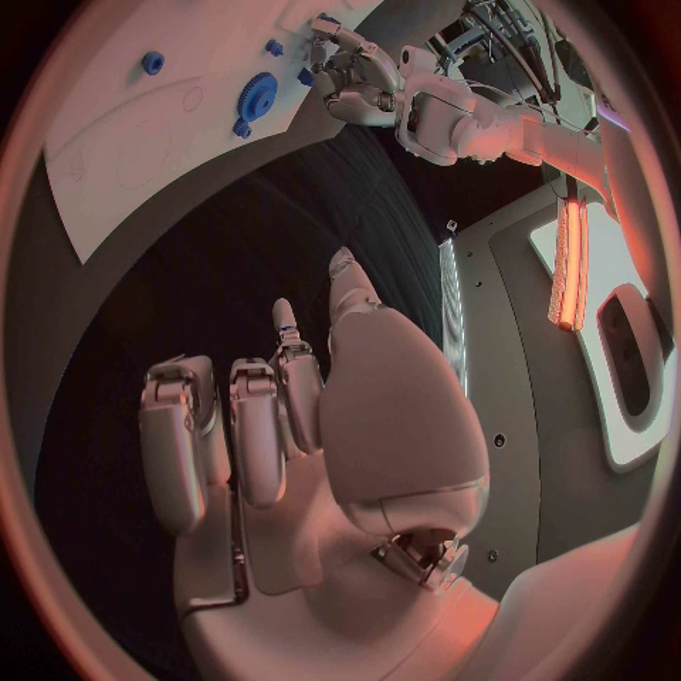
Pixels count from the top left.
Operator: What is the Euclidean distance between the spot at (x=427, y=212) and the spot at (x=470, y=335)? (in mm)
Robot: 1752
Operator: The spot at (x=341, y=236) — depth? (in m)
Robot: 0.966
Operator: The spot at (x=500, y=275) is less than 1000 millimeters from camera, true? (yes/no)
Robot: No.
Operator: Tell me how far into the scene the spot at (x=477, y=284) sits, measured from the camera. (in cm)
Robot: 168.1
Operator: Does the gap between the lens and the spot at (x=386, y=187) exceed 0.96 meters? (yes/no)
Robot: Yes.
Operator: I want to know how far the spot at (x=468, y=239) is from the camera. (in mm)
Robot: 2100
